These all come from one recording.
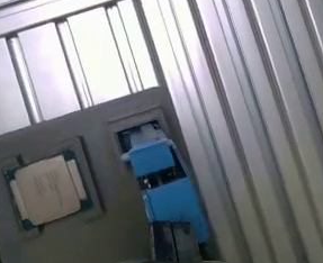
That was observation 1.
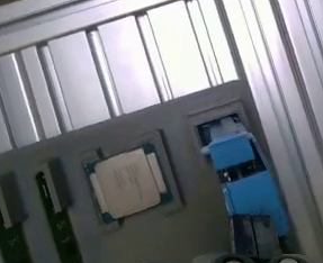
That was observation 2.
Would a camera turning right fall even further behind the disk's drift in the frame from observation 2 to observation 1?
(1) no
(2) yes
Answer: 2
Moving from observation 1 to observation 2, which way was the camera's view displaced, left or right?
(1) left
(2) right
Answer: 1
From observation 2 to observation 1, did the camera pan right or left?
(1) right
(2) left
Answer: 1
